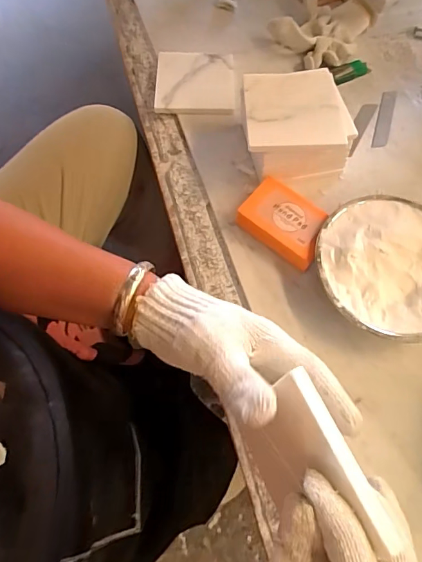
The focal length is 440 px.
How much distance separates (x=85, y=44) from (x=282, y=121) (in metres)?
1.818

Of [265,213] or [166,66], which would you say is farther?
[166,66]

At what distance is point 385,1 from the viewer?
55.8 centimetres

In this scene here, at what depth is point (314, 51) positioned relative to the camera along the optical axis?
55.4cm

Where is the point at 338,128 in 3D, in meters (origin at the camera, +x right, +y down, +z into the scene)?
(0.134, -0.163, 0.437)

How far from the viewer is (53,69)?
1.894m

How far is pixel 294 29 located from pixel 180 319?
0.470 meters

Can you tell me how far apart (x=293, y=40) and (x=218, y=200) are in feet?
0.911

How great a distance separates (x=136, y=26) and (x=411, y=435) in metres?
0.626

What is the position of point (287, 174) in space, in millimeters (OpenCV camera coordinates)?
(89, -126, 489)

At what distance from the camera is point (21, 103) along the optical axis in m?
1.839

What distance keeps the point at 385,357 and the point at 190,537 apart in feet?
2.988

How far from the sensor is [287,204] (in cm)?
45.9

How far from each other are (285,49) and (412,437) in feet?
1.675

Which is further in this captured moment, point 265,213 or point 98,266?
point 265,213

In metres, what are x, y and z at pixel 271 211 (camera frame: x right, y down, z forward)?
(0.066, -0.077, 0.456)

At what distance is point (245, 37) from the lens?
1.955 feet

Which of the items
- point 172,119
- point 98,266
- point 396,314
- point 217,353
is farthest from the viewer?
point 172,119

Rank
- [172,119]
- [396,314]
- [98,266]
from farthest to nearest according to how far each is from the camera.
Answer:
1. [172,119]
2. [396,314]
3. [98,266]

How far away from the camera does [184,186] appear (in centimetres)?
51.7

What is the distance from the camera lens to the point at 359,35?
0.590 m

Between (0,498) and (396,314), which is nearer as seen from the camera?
(0,498)

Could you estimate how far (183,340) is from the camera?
1.001ft
